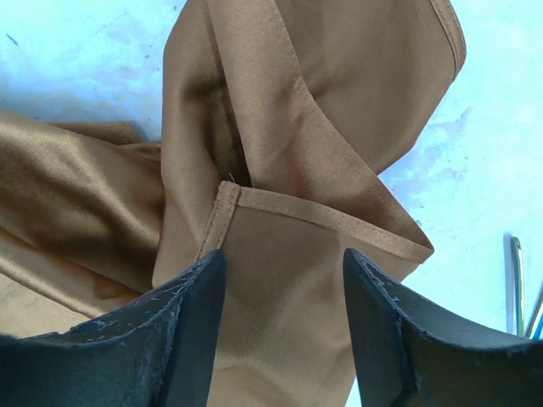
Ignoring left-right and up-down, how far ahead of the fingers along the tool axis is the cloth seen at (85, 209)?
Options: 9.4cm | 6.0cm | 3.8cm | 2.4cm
3.8cm
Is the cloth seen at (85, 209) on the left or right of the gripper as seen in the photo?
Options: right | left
left
